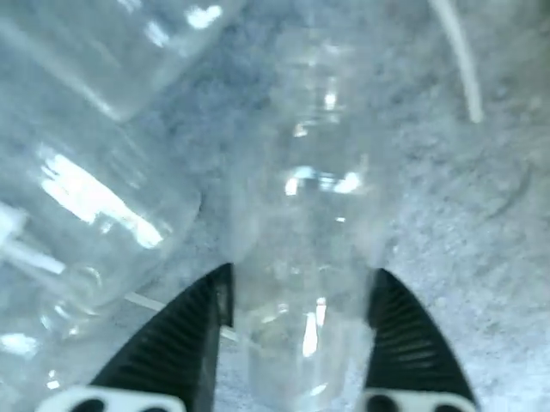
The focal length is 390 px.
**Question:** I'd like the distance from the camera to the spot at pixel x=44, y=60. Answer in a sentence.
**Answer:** Measured from the camera, the spot at pixel x=44, y=60 is 10 centimeters away.

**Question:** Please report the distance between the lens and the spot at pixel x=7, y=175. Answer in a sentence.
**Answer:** The spot at pixel x=7, y=175 appears at a camera distance of 12 centimeters.

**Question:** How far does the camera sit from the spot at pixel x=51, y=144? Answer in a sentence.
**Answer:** The z-distance from the camera to the spot at pixel x=51, y=144 is 11 centimeters.

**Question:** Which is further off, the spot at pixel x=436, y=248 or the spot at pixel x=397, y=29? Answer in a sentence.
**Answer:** Checking the spot at pixel x=436, y=248 against the spot at pixel x=397, y=29, the farther from the camera turns out to be the spot at pixel x=436, y=248.

